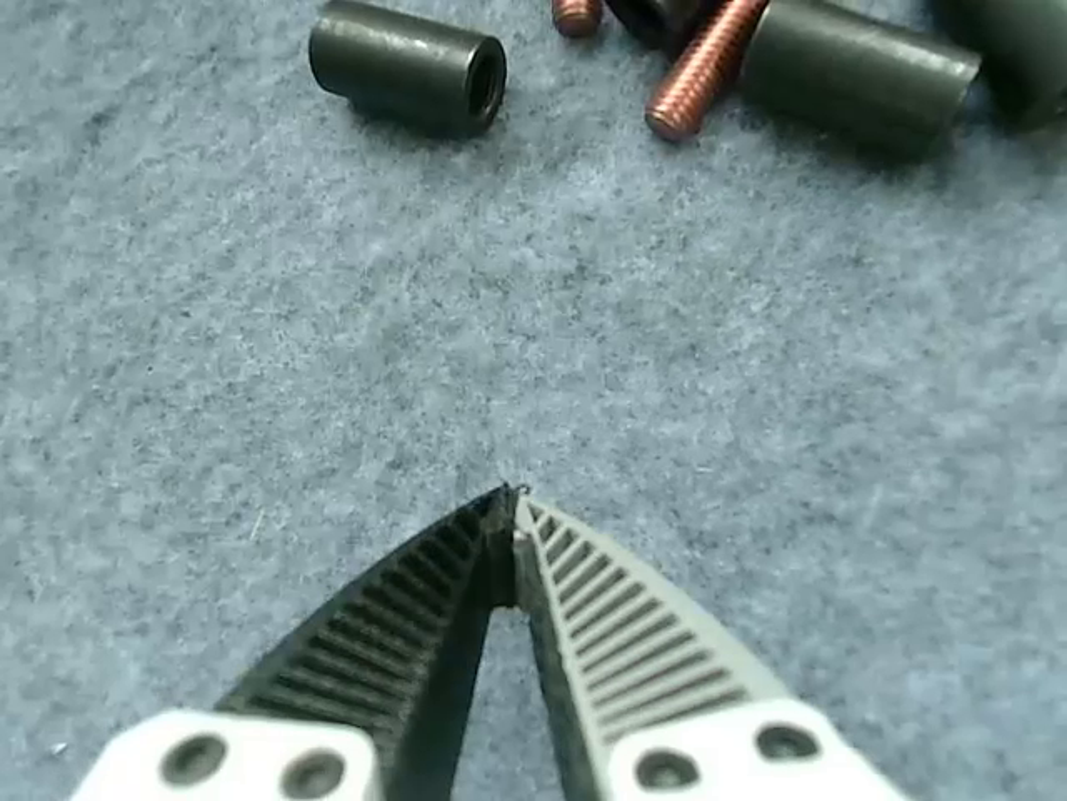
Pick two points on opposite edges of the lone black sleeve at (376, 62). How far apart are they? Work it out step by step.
True size ≈ 3.8 cm
Edges: (308, 45), (502, 96)
Apparent size = √((502 − 308)² + (96 − 45)²) = 201 px
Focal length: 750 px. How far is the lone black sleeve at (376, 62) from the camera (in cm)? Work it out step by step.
Depth = focal length × true size / apparent size = 750 × 3.8 / 201 = 14.2 cm
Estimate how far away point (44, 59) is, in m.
0.173
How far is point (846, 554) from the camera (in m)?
0.131
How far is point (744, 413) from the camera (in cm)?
13.7
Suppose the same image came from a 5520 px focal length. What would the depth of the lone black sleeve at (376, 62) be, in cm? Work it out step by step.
Depth = focal length × true size / apparent size = 5520 × 3.8 / 201 = 104.4 cm
